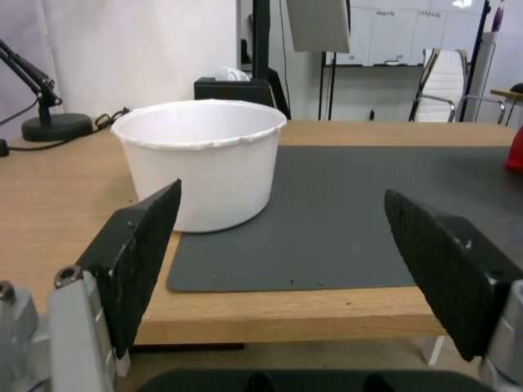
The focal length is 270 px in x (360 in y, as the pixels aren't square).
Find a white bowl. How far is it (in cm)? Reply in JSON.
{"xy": [215, 145], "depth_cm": 26.9}
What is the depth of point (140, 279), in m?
0.09
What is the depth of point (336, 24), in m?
1.72
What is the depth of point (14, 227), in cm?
32.7
